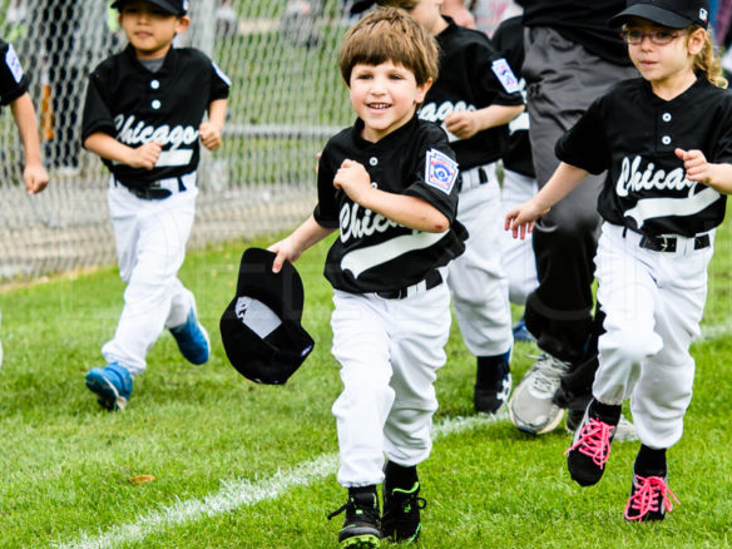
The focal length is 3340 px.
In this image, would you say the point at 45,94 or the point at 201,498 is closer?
the point at 201,498

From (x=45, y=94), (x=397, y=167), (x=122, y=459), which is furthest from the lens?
(x=45, y=94)

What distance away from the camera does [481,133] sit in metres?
12.1

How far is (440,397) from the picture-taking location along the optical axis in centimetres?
1259

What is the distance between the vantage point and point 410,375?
29.4 feet

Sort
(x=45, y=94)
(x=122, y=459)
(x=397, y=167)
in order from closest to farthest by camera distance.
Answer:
(x=397, y=167), (x=122, y=459), (x=45, y=94)

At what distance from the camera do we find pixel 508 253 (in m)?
14.4

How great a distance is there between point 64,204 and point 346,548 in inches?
400

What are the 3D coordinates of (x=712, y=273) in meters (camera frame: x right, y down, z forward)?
(1.78, 0.00, 17.17)

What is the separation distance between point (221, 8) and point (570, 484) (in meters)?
10.1

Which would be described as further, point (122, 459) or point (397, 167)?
point (122, 459)

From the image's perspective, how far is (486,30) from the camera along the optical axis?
2170cm

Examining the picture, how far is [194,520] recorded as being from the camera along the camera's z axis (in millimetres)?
9513

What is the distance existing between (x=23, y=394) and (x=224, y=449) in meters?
1.86

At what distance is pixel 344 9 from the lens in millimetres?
20916

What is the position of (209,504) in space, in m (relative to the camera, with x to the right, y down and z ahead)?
(-0.46, 0.68, 9.86)

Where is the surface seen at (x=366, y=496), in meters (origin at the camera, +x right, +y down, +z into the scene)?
(0.00, 0.57, 8.63)

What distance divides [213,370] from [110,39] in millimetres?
5664

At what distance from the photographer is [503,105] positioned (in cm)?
1177

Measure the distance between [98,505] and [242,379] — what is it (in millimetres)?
3677

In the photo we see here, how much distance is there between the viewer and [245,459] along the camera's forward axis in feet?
35.7

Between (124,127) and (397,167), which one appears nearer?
(397,167)

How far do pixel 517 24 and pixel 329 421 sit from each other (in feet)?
8.78
